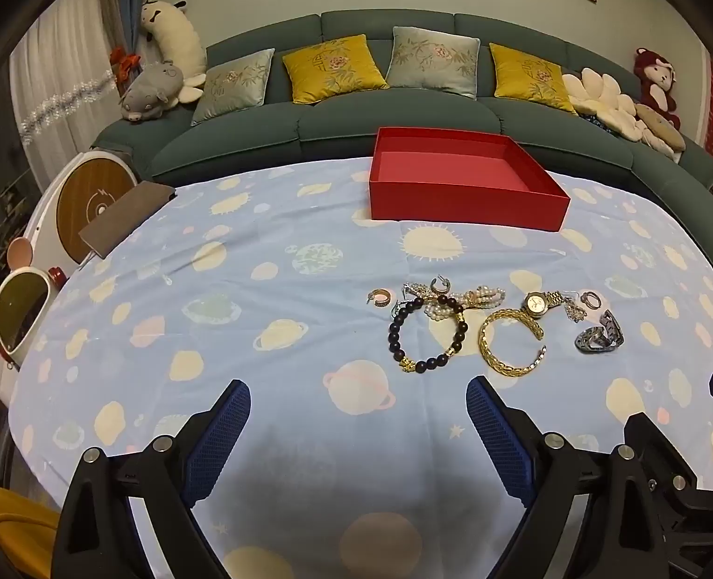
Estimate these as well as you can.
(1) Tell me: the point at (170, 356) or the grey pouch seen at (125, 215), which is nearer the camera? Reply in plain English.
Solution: I'd say the point at (170, 356).
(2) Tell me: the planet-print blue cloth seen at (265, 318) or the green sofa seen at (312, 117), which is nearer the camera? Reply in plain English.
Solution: I'd say the planet-print blue cloth.
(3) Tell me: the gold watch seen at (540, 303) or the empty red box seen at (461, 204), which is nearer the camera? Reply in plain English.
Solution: I'd say the gold watch.
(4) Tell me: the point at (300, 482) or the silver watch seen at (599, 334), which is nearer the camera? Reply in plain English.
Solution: I'd say the point at (300, 482).
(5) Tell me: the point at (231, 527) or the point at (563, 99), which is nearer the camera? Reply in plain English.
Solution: I'd say the point at (231, 527).
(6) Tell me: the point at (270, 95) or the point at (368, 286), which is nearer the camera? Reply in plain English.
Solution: I'd say the point at (368, 286).
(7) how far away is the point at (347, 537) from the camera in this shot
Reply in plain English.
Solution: I'd say 12.0 cm.
